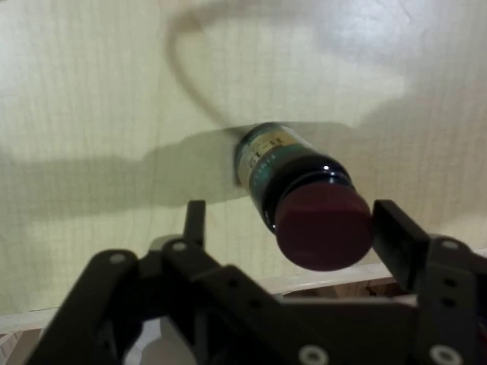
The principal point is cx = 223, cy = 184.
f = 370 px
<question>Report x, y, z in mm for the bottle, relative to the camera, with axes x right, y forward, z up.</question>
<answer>(32, 165, 1)</answer>
